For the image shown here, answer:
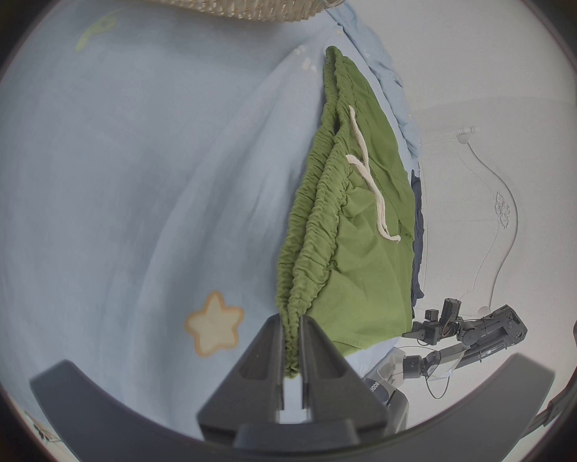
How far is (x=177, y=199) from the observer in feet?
0.22

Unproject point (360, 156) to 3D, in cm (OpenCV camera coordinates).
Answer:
(7.5, -7.8, 15.2)

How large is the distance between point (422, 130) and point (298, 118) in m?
1.73

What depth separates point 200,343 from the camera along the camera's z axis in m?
0.07

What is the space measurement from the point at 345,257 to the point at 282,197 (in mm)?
63

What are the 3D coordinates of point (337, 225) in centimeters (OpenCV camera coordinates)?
(3.5, -0.4, 11.5)

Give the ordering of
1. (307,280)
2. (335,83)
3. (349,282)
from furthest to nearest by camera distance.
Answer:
(335,83), (349,282), (307,280)

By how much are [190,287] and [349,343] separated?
5.73 inches

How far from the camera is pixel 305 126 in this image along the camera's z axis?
0.13 metres

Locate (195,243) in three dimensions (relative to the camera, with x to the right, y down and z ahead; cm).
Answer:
(-4.6, 0.6, 7.4)

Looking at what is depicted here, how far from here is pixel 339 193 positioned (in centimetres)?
11.7

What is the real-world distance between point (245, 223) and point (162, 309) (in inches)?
2.49

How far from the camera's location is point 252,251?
3.79 inches

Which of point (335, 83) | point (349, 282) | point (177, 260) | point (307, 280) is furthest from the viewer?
point (335, 83)

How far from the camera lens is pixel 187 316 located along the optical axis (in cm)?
6.9

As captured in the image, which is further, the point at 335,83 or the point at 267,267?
the point at 335,83

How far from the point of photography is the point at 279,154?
4.34 inches

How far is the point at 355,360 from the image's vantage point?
218 mm

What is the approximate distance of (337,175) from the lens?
4.63 inches

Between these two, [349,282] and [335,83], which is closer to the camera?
[349,282]

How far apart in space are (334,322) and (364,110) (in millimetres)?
243

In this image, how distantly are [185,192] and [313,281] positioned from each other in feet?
0.28
